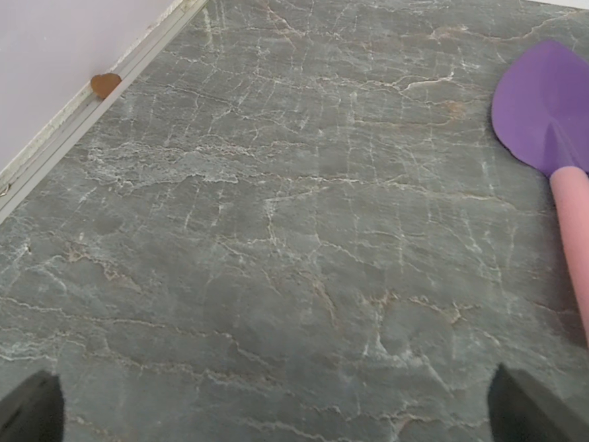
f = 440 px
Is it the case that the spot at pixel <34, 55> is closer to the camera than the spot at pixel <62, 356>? no
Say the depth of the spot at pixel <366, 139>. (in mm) 277
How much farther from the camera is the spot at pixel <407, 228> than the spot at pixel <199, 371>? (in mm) 42
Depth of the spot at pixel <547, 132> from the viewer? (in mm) 273
